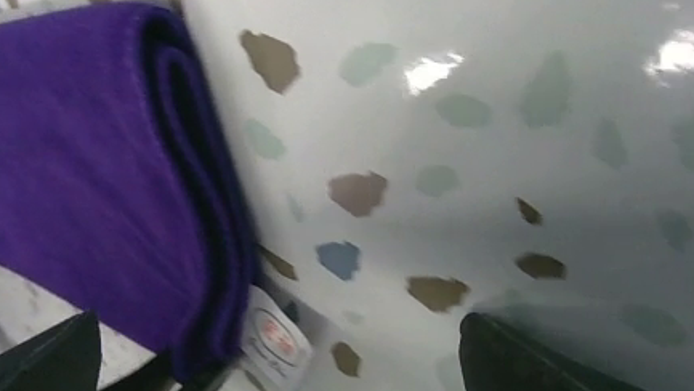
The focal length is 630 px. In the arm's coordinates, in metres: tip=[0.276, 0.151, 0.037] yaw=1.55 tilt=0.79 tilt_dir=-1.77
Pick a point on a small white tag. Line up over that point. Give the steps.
Small white tag: at (276, 345)
Spot straight below the gripper: (368, 260)
Error right in the picture ~ -0.033 m
Error up in the picture ~ -0.060 m
Picture right, in the arm's axes = (cos(yaw), sin(yaw)) = (cos(1.55), sin(1.55)) = (0.021, 1.000)
Picture up, in the arm's axes = (-sin(yaw), cos(yaw)) = (-1.000, 0.021)
Move = error right * picture right + error up * picture up = -0.033 * (0.021, 1.000) + (-0.060) * (-1.000, 0.021) = (0.059, -0.034) m
Target = tip + move = (0.276, 0.151) + (0.059, -0.034) = (0.335, 0.117) m
Length of the move = sqrt(0.059**2 + (-0.034)**2) = 0.068 m
Lined up to begin with (within 0.02 m)? 0.068 >= 0.02, so no
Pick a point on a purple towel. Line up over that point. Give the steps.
Purple towel: at (72, 122)
Spot straight below the gripper: (368, 260)
Error right in the picture ~ -0.118 m
Error up in the picture ~ 0.000 m
Picture right, in the arm's axes = (cos(yaw), sin(yaw)) = (cos(1.55), sin(1.55)) = (0.021, 1.000)
Picture up, in the arm's axes = (-sin(yaw), cos(yaw)) = (-1.000, 0.021)
Move = error right * picture right + error up * picture up = -0.118 * (0.021, 1.000) + 0.000 * (-1.000, 0.021) = (-0.002, -0.118) m
Target = tip + move = (0.276, 0.151) + (-0.002, -0.118) = (0.274, 0.033) m
Length of the move = sqrt((-0.002)**2 + (-0.118)**2) = 0.118 m
Lined up to begin with (within 0.02 m)? 0.118 >= 0.02, so no
